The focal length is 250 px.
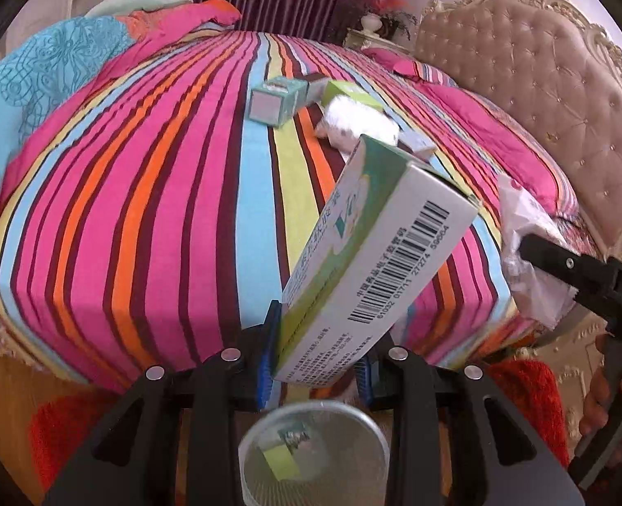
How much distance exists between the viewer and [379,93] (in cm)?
52.0

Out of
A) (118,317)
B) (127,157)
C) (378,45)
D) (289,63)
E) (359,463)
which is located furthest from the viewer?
(378,45)

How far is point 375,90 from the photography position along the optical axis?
0.533 meters

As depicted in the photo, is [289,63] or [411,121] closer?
[411,121]

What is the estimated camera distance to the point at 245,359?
7.6 centimetres

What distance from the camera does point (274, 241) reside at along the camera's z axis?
0.189m

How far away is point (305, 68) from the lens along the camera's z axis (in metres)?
0.510

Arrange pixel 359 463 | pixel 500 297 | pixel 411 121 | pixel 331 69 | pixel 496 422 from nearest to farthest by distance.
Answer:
1. pixel 496 422
2. pixel 500 297
3. pixel 359 463
4. pixel 411 121
5. pixel 331 69

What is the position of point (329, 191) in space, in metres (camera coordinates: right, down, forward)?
(0.017, -0.058, 0.234)

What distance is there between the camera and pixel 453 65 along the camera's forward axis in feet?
3.085

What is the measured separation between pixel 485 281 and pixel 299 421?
0.488m

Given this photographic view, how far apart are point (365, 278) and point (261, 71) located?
542mm

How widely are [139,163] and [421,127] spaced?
1.646 ft

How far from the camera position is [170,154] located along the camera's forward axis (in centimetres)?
21.6

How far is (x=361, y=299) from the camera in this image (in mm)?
65

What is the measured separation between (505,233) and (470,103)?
0.847 meters

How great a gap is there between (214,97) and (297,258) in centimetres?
30.0

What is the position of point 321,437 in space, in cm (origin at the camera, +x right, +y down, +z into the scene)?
(2.3, 43.4, 48.2)

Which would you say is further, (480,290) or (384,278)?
(480,290)

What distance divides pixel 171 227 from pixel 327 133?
0.685ft

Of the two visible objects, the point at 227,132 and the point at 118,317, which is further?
the point at 227,132

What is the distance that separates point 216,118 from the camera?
274 millimetres

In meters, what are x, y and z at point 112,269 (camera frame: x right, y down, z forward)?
(-0.146, 0.013, 0.144)
